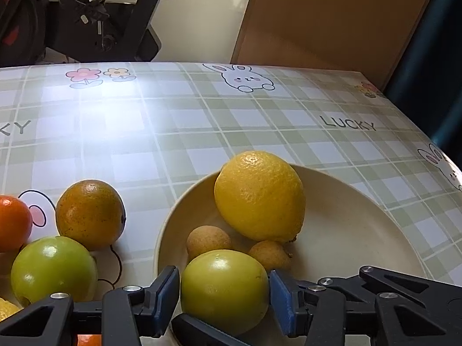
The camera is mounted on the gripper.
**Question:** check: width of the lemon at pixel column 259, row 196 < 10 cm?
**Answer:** yes

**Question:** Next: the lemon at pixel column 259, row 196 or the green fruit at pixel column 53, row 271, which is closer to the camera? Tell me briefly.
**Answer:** the green fruit

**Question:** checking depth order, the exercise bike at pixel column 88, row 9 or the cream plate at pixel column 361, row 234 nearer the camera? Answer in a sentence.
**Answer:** The cream plate is nearer.

